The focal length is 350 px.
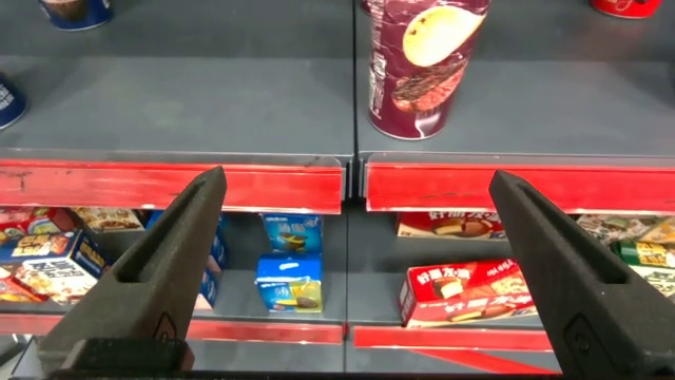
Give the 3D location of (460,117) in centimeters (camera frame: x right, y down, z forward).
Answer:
(10.6, -6.1, 28.6)

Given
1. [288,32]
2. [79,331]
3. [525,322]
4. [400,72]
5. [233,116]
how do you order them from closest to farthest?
[79,331], [400,72], [233,116], [288,32], [525,322]

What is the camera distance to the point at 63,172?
0.945ft

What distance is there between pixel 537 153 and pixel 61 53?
1.603 ft

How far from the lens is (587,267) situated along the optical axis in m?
0.082

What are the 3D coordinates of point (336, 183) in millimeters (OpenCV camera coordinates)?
(2, -6, 266)

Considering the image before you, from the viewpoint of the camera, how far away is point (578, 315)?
7.8 centimetres

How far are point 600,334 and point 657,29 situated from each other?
0.456m

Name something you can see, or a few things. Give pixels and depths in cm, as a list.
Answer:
- red edge strip [253,185]: 27.4 cm

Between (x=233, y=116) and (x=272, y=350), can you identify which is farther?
(x=272, y=350)

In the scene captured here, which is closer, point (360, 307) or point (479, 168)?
point (479, 168)

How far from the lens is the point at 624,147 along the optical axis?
0.860 feet

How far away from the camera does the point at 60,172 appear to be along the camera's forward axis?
0.945ft

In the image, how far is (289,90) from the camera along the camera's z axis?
1.123 ft

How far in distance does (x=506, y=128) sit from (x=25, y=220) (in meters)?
0.782

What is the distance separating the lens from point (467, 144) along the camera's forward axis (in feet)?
0.878

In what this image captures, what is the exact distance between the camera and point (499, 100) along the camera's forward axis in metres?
0.298

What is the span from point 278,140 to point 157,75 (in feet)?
0.545
